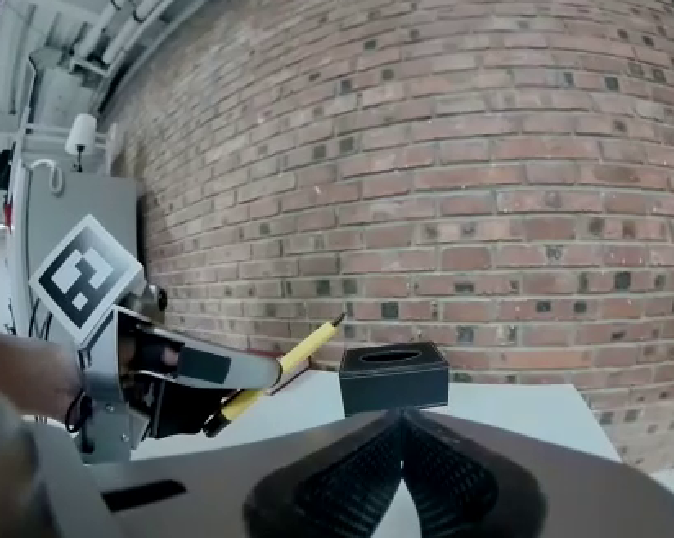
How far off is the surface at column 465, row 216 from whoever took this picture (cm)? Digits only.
45.9
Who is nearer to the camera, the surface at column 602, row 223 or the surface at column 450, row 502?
surface at column 450, row 502
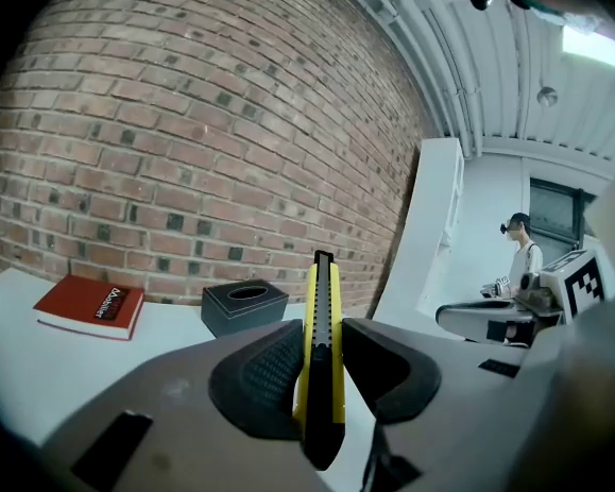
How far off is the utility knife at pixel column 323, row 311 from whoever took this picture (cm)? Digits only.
11.1
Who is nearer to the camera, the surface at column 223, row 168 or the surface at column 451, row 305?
surface at column 451, row 305
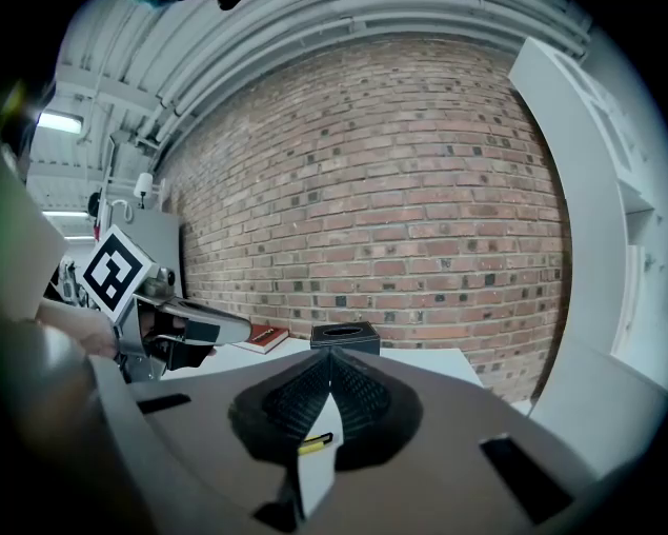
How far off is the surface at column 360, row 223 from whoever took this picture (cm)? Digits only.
53.4
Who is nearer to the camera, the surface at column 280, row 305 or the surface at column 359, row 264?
surface at column 359, row 264
